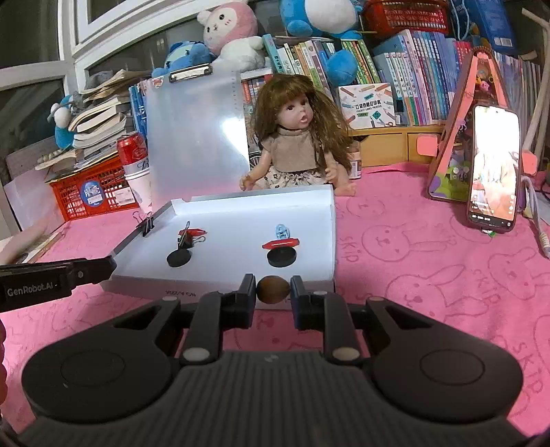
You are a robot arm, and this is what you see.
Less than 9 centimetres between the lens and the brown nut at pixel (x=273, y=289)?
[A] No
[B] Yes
[A]
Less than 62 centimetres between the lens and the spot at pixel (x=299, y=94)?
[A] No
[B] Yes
[B]
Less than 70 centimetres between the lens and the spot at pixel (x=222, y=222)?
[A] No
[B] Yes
[B]
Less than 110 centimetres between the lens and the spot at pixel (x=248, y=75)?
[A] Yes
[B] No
[A]
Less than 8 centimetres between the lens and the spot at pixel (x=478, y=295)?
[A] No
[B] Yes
[A]
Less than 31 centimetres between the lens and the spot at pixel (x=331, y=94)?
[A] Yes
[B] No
[B]
